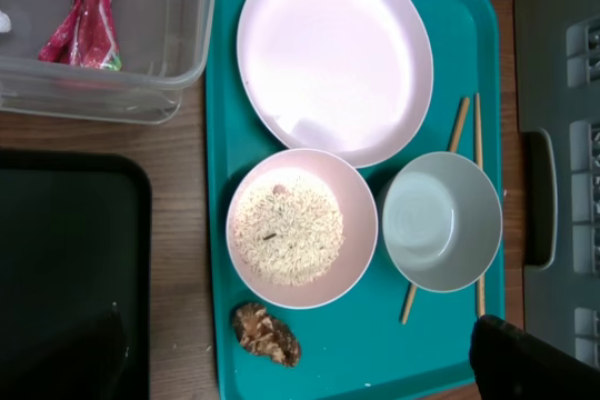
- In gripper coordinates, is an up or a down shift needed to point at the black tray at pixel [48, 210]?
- Down
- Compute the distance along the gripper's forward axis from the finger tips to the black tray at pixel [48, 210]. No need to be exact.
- About 151 mm
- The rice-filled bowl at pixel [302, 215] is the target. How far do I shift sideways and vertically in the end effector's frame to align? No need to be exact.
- Right 2 mm and down 70 mm
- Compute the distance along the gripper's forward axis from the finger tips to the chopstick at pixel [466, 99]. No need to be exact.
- About 316 mm
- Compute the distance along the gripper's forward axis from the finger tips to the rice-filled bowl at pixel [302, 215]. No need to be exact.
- About 193 mm
